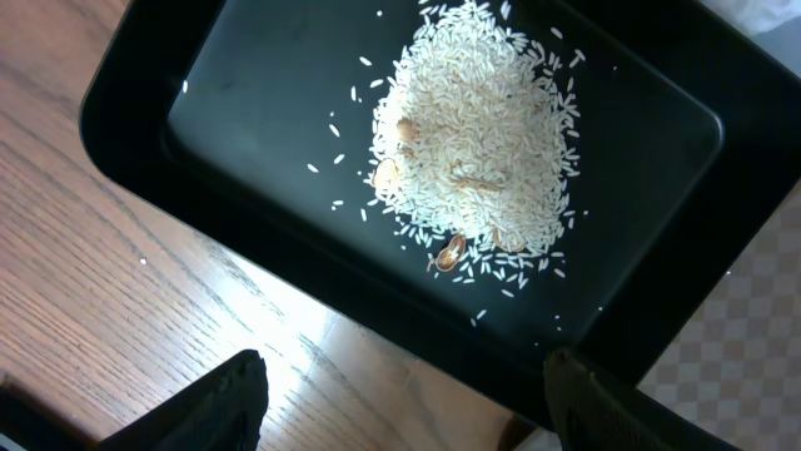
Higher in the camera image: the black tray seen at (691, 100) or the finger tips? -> the black tray seen at (691, 100)
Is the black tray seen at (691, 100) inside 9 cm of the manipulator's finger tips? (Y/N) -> N
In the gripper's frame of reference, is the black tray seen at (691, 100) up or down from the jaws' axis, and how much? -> up by 4.0 cm
